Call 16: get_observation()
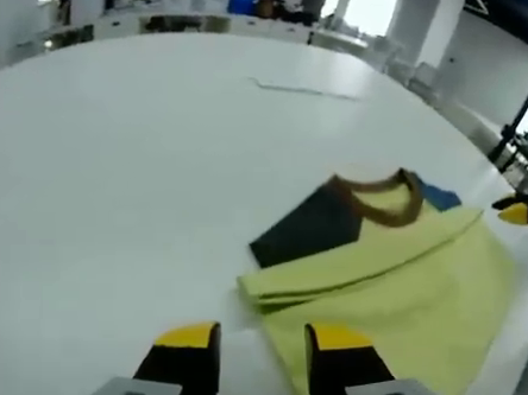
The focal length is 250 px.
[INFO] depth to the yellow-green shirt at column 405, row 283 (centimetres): 17.1
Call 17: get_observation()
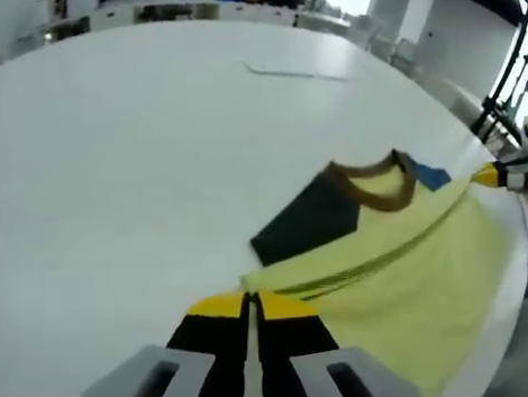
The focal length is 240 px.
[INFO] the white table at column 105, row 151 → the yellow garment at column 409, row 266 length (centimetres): 30.5
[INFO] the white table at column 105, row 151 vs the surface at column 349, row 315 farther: white table at column 105, row 151
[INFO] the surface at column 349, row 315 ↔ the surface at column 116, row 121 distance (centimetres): 29.7
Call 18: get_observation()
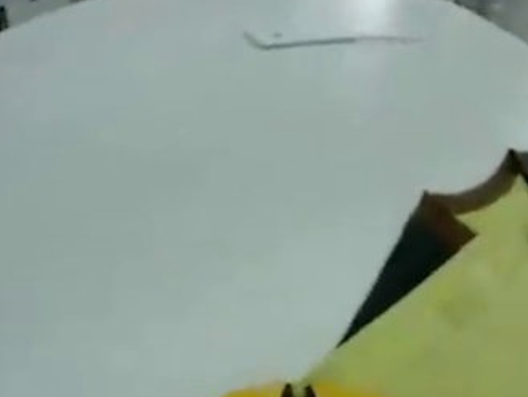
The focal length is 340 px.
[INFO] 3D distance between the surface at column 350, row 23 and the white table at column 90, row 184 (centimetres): 41.7
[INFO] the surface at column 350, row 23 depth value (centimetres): 44.4
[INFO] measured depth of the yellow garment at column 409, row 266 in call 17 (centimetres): 17.5
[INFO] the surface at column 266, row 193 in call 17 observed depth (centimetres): 20.3
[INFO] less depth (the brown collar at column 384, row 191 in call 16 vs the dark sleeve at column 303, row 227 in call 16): dark sleeve
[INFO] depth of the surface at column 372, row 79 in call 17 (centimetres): 53.9
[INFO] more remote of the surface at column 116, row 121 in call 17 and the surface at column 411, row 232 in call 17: surface at column 116, row 121 in call 17
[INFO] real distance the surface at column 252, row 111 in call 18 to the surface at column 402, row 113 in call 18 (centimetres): 12.4
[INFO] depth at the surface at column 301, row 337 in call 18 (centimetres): 13.6
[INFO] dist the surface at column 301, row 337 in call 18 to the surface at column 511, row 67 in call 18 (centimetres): 54.5
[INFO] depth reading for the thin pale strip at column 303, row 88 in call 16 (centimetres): 45.5
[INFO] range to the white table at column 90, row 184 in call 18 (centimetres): 20.1
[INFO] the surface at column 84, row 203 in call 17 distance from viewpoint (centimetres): 15.6
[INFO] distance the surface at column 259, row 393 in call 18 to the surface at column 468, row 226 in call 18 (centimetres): 15.4
